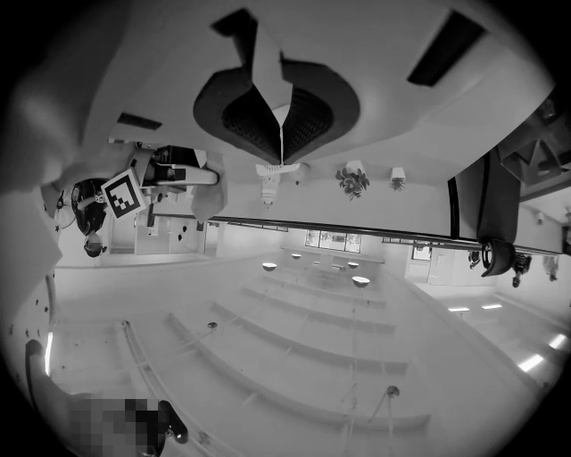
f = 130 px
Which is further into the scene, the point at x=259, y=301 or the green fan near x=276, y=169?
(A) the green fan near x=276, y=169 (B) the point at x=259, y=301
(B)

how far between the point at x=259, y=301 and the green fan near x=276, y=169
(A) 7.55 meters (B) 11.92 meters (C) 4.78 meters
(C)

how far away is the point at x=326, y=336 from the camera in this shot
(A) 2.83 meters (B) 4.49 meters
(A)

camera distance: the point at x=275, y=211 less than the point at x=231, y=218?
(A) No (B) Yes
(B)

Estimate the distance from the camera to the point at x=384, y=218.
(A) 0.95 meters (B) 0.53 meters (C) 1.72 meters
(B)

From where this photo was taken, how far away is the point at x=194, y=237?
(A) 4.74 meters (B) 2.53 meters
(A)

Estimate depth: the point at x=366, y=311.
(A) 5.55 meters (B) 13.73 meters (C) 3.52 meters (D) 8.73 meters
(C)

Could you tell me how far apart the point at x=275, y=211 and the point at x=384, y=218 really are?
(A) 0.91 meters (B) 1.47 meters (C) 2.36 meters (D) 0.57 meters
(D)

